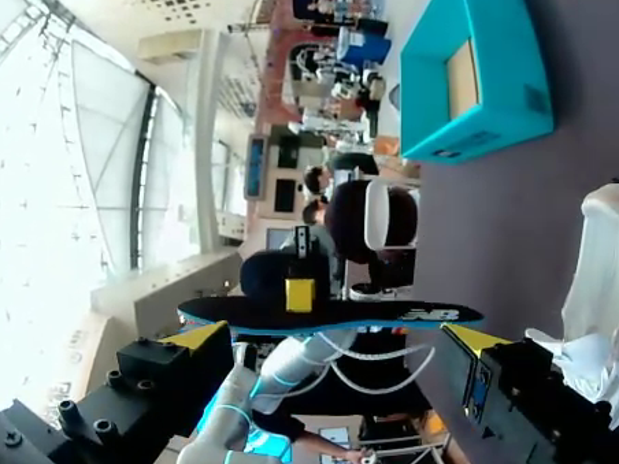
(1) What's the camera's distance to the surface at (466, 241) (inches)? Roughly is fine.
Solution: The depth is 23 inches.
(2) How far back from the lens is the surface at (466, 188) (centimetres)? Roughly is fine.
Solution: I'd say 57 centimetres.
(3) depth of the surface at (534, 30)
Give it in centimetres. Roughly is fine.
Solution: Depth: 27 centimetres.
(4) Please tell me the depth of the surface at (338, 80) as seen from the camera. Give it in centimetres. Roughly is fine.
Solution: That's 471 centimetres.
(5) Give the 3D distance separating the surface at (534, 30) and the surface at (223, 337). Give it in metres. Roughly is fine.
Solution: Roughly 0.56 metres in a straight line.
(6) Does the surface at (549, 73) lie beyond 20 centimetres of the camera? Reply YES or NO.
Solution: YES
